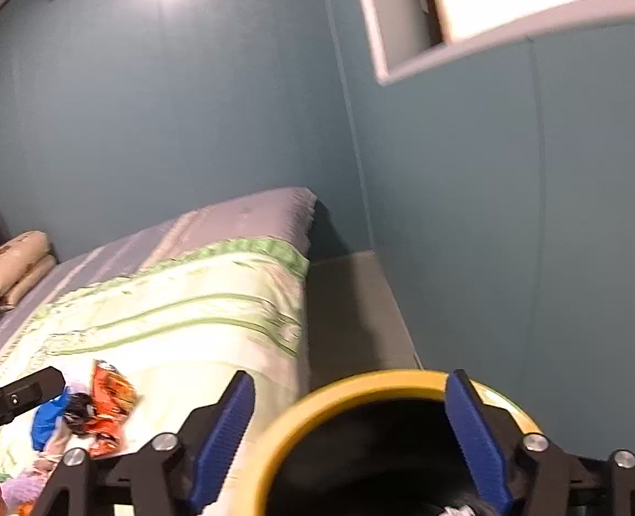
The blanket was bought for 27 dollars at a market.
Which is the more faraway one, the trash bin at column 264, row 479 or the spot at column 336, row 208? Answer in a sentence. Of the trash bin at column 264, row 479 and the spot at column 336, row 208, the more remote from the camera is the spot at column 336, row 208.
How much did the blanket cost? 27 dollars
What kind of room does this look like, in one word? Bedroom
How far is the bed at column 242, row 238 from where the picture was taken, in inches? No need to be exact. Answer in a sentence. In camera coordinates, the bed at column 242, row 238 has a depth of 38 inches.
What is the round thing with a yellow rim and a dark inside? It looks like an open bin with a black interior.
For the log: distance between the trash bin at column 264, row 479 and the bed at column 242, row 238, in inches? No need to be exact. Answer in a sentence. Taking depth into account, the trash bin at column 264, row 479 and the bed at column 242, row 238 are 31 inches apart.
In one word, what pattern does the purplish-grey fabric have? Stripes
